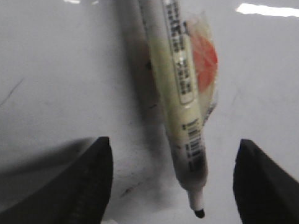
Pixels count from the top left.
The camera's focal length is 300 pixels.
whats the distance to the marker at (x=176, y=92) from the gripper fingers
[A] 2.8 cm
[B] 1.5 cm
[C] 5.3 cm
A
